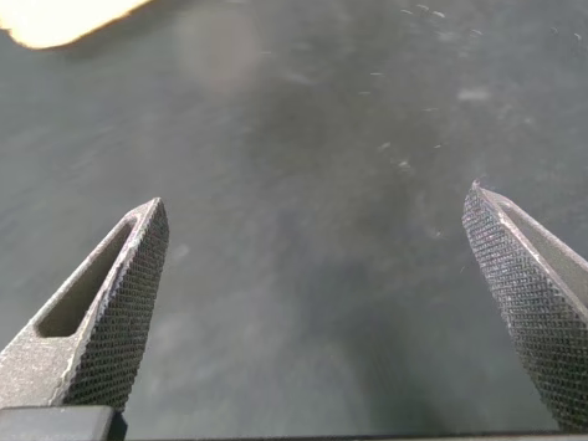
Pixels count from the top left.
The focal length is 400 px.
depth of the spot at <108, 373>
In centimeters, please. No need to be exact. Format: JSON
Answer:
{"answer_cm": 8}
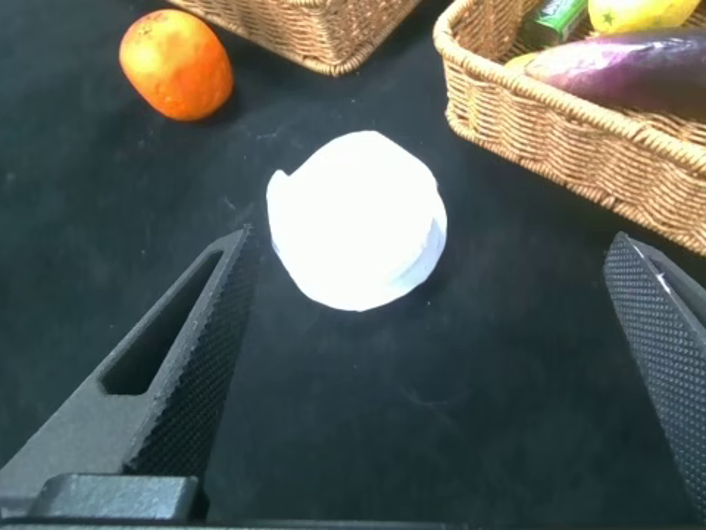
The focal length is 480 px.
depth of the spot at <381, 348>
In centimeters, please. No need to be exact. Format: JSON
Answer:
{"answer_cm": 27}
